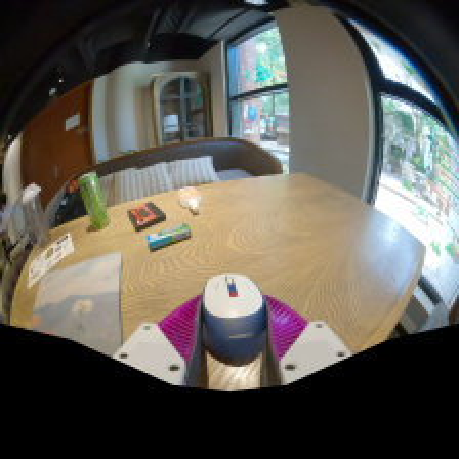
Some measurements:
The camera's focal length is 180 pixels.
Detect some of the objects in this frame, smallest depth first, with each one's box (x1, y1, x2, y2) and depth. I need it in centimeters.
green cylindrical can: [78, 172, 111, 230]; 32.9 cm
black and red box: [127, 203, 166, 232]; 39.7 cm
clear plastic bottle: [178, 186, 201, 215]; 45.5 cm
striped pillow: [115, 168, 143, 205]; 104.3 cm
striped pillow: [98, 174, 115, 207]; 109.9 cm
striped pillow: [137, 162, 174, 197]; 111.3 cm
striped pillow: [168, 156, 219, 189]; 117.9 cm
brown leather sofa: [45, 137, 283, 227]; 142.8 cm
arched cabinet: [150, 72, 213, 145]; 200.0 cm

